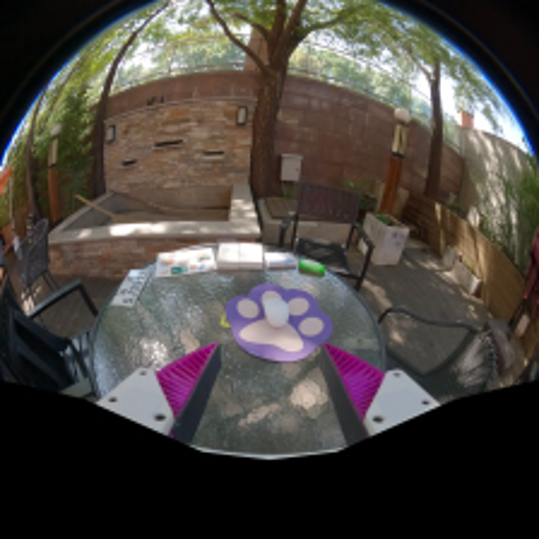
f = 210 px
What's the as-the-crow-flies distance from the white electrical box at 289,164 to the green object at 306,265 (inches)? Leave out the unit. 114.0
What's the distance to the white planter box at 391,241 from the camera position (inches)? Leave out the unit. 84.4
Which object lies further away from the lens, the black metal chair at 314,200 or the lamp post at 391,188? lamp post
